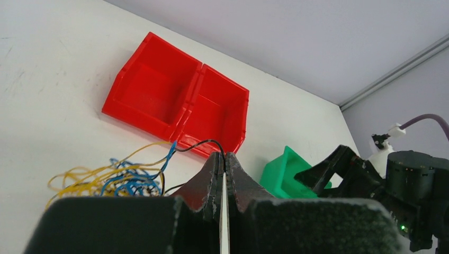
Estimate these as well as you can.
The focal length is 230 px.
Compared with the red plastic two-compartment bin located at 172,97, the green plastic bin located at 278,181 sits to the right in the photo.
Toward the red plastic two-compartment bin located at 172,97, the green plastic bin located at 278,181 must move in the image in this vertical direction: up.
